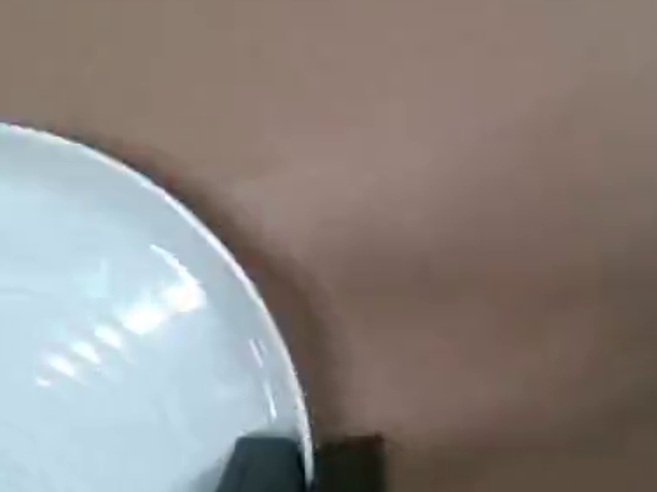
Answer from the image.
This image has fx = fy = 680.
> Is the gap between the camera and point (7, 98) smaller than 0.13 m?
no
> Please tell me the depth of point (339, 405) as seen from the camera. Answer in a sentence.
I'd estimate 0.172 m.
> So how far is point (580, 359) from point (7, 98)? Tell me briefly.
About 0.164 m.
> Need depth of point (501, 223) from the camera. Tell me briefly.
Somewhere near 0.168 m.
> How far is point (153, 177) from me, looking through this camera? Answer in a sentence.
Point (153, 177) sits about 0.179 m away.
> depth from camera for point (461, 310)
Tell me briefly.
0.169 m or so.
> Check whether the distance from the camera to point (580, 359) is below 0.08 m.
no
